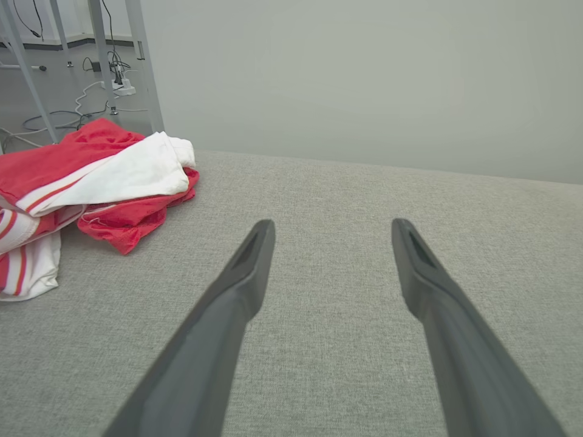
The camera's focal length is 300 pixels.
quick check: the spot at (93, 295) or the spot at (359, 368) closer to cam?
spot at (359, 368)
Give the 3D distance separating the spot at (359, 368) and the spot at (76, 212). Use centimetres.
26.3
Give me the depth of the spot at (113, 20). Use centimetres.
257.0
